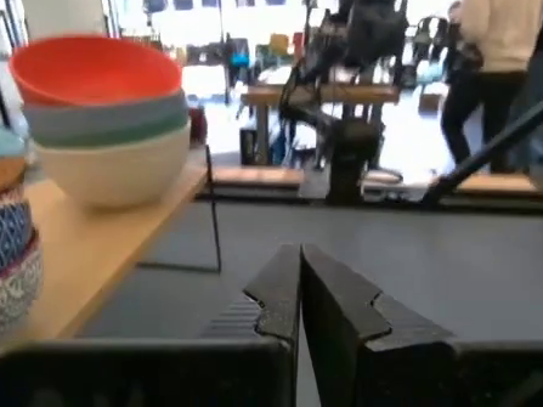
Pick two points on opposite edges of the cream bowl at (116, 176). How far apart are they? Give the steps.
True size ~ 11.8 cm
Edge pixels: (54, 179), (185, 161)
Apparent size = sqrt((185 - 54)**2 + (179 - 161)**2) = 132 px
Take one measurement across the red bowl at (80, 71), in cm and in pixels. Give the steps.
True size ~ 15.1 cm
Edge pixels: (10, 70), (180, 70)
Apparent size = 180 - 10 = 170 px
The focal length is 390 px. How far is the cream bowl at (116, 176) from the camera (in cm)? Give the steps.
Depth = focal length * true size / apparent size = 390 * 11.8 / 132 = 34.9 cm
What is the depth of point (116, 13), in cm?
410.9
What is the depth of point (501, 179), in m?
0.75
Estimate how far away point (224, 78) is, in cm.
413.2
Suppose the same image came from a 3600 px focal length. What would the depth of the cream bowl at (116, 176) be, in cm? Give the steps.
Depth = focal length * true size / apparent size = 3600 * 11.8 / 132 = 321.8 cm
